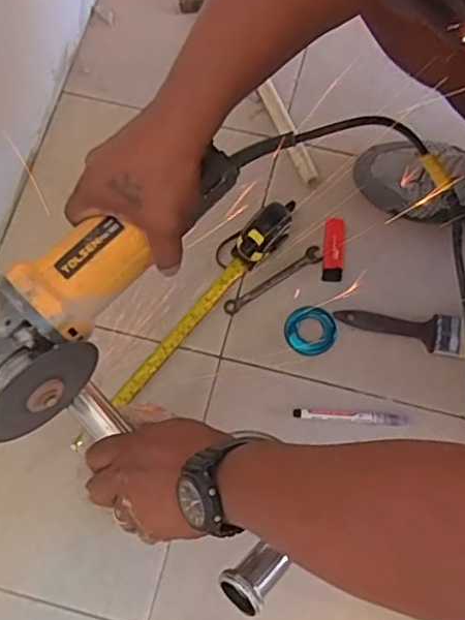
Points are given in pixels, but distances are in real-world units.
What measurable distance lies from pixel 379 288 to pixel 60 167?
43.0 centimetres

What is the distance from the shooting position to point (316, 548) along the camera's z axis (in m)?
0.316

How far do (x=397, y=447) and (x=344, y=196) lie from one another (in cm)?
50.8

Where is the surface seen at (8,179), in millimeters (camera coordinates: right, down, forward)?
(-266, -155, 753)

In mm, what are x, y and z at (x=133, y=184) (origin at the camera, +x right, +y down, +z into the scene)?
(-70, -89, 450)

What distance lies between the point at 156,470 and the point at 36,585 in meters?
0.299

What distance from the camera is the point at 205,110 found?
0.423m

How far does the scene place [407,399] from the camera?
27.58 inches

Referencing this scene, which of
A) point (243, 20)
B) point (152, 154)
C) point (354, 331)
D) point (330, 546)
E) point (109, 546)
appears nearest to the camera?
point (330, 546)

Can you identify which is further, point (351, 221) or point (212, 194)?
point (351, 221)

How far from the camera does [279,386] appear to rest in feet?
2.340

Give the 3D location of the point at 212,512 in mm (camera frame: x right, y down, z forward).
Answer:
(-14, 137, 416)

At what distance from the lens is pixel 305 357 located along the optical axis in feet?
2.378

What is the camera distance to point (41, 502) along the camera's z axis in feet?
2.203

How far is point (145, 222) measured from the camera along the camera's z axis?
1.515 ft

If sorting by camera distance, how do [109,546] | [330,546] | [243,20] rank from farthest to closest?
[109,546] > [243,20] > [330,546]

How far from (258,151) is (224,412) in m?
0.307

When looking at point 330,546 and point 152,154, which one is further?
point 152,154

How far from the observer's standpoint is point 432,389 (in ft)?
2.306

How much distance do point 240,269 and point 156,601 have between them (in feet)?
1.256

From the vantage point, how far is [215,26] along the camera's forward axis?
40.6cm

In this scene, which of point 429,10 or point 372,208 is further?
point 372,208

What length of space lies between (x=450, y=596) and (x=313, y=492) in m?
0.090
